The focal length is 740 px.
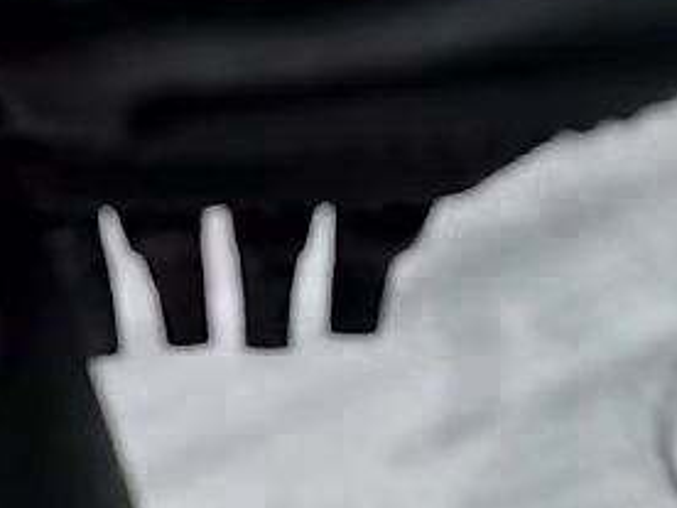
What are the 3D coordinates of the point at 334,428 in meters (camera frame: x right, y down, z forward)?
(-0.003, 0.146, 0.600)

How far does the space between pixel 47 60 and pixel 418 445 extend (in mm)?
561

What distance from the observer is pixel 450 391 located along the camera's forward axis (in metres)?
0.58

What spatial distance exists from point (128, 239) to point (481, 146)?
6.9 centimetres

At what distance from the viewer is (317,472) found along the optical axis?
0.60 metres

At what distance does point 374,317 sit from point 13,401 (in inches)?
3.38

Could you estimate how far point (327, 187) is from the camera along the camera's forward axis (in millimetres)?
73

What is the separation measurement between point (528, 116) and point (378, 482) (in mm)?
554

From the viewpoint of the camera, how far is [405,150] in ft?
0.22

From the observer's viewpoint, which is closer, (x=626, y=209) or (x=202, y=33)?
(x=202, y=33)

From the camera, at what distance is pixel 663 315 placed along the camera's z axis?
1.847 feet

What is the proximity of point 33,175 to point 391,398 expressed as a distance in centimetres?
55.0

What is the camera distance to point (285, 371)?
0.62 m

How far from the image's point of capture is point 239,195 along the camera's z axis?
0.233 feet

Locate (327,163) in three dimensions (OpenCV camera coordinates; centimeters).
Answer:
(-0.1, -0.8, 6.7)

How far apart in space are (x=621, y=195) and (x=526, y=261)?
0.08 m

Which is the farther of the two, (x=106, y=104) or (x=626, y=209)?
(x=626, y=209)

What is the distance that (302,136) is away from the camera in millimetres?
62

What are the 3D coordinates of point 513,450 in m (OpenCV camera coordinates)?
(0.134, 0.152, 0.564)

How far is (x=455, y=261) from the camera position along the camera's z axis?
60.5 cm
